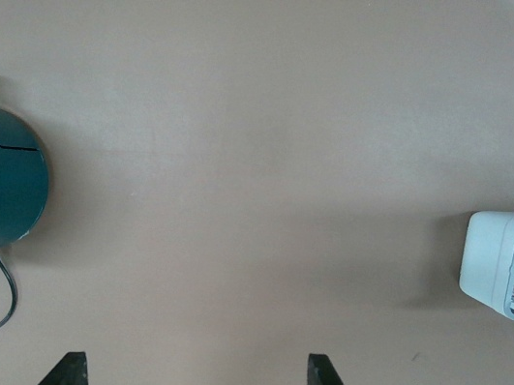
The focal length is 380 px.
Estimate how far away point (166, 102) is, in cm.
59.5
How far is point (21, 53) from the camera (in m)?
0.586
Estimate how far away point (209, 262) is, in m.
0.639
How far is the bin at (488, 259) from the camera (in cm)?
57.2
